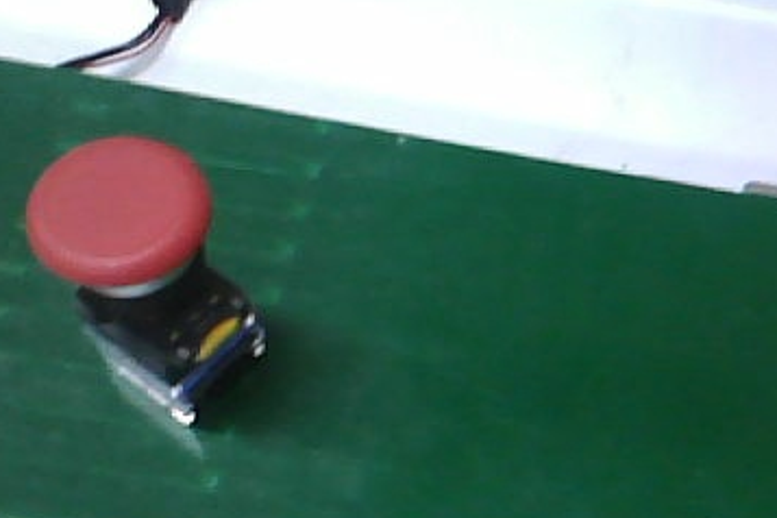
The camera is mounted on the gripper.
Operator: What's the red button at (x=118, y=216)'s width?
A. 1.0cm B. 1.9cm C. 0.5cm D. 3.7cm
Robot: D.
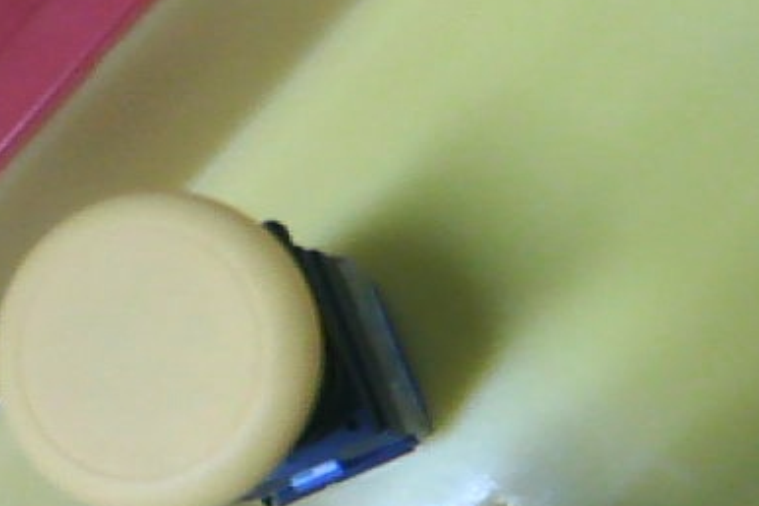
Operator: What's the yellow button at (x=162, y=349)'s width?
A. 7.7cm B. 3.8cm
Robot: B.
